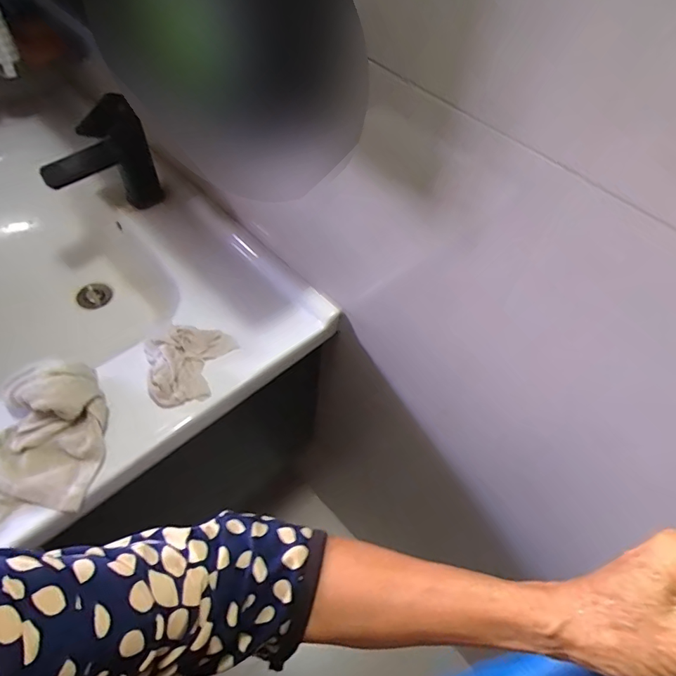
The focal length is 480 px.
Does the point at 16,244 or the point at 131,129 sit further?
the point at 16,244

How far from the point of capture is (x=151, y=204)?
0.809 metres

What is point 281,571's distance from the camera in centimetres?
27.8

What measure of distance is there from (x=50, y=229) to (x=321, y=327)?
55.3 centimetres

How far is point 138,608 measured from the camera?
240 mm

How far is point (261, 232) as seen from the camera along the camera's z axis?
84.3 centimetres

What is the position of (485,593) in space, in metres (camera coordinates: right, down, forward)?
(0.080, 0.139, 0.258)

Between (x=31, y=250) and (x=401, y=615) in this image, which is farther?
(x=31, y=250)

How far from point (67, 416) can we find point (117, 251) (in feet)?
1.402

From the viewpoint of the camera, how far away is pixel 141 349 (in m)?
0.625

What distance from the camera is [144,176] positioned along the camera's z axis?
794 mm

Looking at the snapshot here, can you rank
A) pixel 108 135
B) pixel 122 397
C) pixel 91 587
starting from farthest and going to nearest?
pixel 108 135
pixel 122 397
pixel 91 587

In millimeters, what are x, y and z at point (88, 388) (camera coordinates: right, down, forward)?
(-282, 58, 538)

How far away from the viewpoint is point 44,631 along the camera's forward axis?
8.26 inches

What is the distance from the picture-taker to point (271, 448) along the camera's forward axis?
39.03 inches

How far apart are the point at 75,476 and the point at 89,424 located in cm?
5.7

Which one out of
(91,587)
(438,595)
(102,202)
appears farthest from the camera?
(102,202)

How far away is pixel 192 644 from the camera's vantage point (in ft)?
0.854

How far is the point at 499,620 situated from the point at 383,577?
65mm

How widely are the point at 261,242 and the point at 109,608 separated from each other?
68.7 cm

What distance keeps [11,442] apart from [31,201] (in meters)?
0.495

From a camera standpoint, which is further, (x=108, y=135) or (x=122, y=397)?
(x=108, y=135)

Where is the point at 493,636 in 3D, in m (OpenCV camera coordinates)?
(0.083, 0.160, 0.255)
